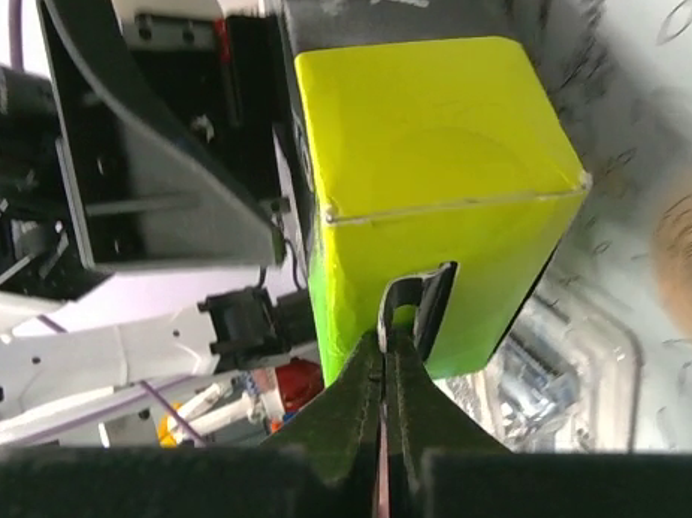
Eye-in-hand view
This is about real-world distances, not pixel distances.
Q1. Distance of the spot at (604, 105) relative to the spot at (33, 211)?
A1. My estimate is 28.3 cm.

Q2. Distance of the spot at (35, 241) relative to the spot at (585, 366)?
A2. My estimate is 29.0 cm.

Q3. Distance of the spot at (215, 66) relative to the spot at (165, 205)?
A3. My estimate is 9.3 cm.

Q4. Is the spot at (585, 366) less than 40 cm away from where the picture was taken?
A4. yes

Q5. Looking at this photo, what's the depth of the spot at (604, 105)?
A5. Its depth is about 14.9 cm.

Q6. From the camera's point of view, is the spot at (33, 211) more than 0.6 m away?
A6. no

